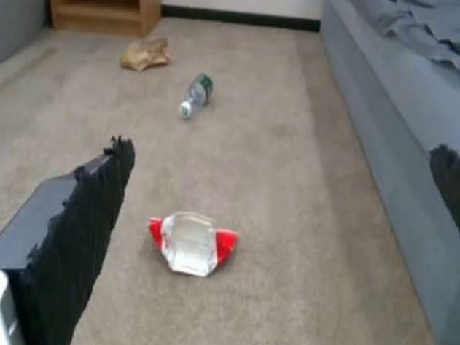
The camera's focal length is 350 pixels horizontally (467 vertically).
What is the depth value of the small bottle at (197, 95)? About 105.5 centimetres
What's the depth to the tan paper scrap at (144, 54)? About 128.3 centimetres
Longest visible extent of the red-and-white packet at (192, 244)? About 14.5 centimetres
